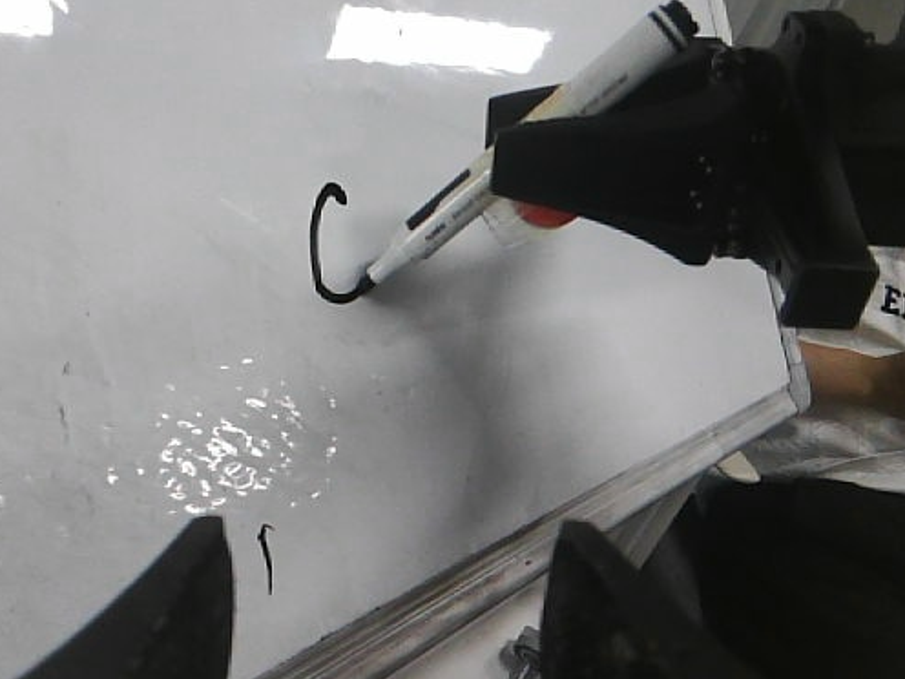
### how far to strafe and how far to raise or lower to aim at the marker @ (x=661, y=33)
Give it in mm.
Needs 79 millimeters to the right and 59 millimeters up to point at the marker @ (x=661, y=33).

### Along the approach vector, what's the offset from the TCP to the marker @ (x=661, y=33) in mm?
The marker @ (x=661, y=33): 176 millimeters.

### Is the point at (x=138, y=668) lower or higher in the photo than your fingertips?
In the photo, the point at (x=138, y=668) appears lower than the fingertips.

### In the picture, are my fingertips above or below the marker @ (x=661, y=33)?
In the picture, the fingertips are below the marker @ (x=661, y=33).

